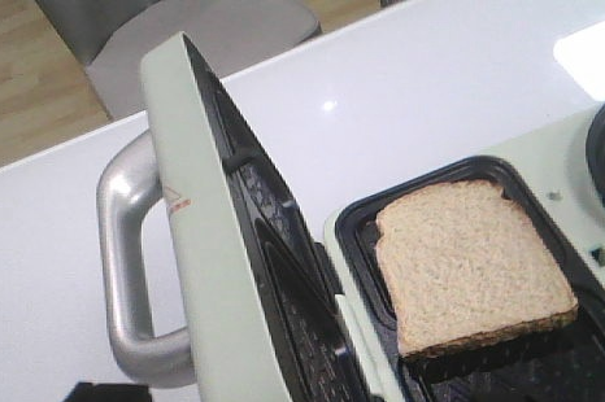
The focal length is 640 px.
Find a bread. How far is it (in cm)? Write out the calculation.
Location: (473, 275)
Endpoints: (386, 282), (543, 245)
Size in the image = sqrt((543 - 386)**2 + (282 - 245)**2) = 161 px
Real size ~ 10.0 cm
Depth = focal length * real size / size in the image = 640 * 10.0 / 161 = 39.8 cm
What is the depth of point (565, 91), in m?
0.575
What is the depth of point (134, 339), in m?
0.247
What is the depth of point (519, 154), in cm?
46.5
